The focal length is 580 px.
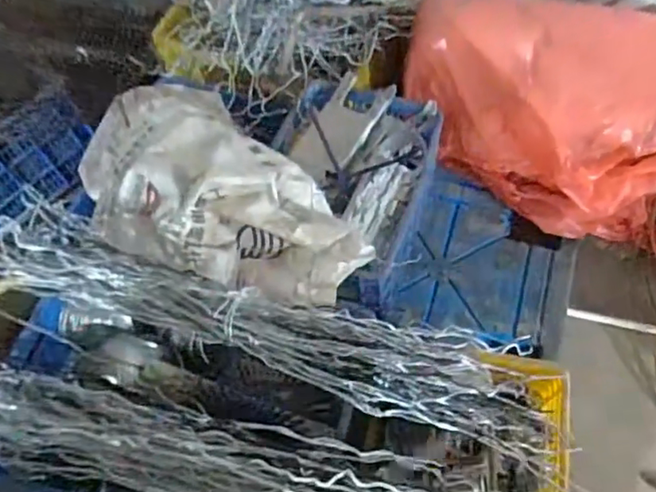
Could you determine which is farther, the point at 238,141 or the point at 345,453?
the point at 238,141

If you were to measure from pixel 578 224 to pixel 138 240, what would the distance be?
1.035 metres

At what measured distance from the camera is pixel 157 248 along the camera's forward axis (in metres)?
1.109

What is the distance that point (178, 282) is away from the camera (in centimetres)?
99.9

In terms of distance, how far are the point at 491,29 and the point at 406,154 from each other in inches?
14.57

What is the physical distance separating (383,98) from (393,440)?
0.757 meters

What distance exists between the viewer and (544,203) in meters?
1.434

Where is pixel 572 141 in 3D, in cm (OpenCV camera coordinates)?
(60.0, -25.6, 134.6)

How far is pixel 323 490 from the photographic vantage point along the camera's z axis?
78.7 cm

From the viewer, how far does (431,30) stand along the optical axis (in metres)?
1.409

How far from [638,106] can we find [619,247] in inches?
15.02

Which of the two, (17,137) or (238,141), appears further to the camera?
(17,137)

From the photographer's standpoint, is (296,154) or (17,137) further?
(17,137)

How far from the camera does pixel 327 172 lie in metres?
1.241

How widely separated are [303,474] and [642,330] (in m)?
1.042

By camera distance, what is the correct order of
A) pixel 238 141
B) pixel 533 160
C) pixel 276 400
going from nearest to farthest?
pixel 276 400 < pixel 238 141 < pixel 533 160

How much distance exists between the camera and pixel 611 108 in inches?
53.72

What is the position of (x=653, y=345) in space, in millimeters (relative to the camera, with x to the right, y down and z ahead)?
(854, 261, 1416)

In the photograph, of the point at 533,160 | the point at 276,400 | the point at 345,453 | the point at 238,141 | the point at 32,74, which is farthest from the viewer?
the point at 32,74

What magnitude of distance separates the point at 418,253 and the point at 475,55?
20.16 inches

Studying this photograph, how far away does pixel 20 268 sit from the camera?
41.75 inches

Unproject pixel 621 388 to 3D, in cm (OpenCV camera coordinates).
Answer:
(77.8, 37.7, 144.2)

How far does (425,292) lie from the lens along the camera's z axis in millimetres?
1442
